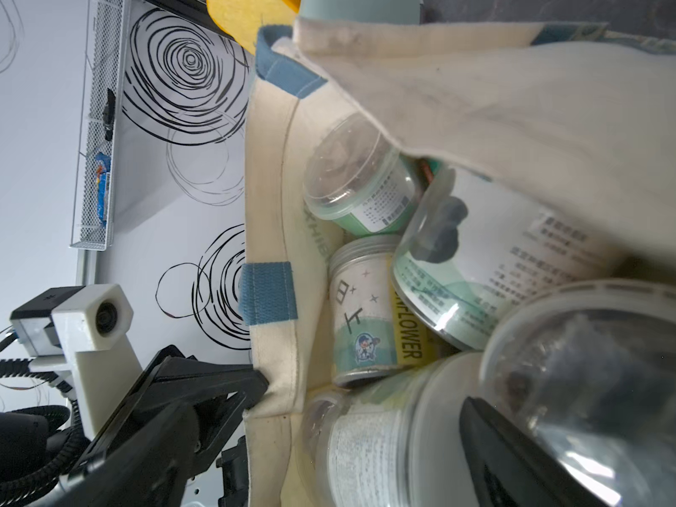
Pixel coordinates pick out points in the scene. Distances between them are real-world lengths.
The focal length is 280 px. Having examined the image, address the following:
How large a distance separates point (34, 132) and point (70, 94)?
90mm

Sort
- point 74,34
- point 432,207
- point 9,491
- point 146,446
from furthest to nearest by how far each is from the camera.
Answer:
point 74,34 > point 9,491 > point 432,207 > point 146,446

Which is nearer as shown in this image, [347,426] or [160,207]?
[347,426]

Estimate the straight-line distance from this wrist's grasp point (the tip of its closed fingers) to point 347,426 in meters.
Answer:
0.065

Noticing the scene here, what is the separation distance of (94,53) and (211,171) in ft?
0.868

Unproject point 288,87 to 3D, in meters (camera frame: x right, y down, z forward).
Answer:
(-0.031, -0.097, 0.176)

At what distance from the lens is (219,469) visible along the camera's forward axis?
0.411 meters

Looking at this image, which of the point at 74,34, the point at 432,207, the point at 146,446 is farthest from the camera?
the point at 74,34

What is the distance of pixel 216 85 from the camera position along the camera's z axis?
0.639m

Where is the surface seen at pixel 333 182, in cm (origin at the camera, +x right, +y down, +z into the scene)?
(-0.3, -4.5, 19.2)

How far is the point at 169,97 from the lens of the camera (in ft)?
1.955

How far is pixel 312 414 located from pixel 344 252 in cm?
10.5

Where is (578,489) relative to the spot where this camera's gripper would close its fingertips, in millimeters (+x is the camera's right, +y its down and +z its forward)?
(53, -5, -35)

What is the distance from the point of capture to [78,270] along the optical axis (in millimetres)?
522

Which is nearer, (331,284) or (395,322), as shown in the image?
(395,322)

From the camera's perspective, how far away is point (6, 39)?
1.506 feet

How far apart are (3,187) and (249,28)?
20.52 inches

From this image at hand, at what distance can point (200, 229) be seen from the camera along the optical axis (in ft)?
2.138

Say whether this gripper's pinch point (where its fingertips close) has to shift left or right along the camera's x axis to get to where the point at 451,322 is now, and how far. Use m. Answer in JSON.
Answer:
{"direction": "right", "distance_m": 0.054}

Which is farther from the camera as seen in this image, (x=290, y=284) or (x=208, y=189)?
(x=208, y=189)

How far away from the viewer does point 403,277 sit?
146 millimetres

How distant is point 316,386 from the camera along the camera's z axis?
203 millimetres

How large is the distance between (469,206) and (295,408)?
16.4 centimetres

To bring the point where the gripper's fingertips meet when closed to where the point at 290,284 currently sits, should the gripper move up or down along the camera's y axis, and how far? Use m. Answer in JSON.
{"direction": "up", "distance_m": 0.031}

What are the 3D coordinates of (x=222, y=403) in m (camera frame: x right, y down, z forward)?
(-0.081, 0.097, 0.194)

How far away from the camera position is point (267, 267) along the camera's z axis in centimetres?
19.0

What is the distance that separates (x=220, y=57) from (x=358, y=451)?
0.768m
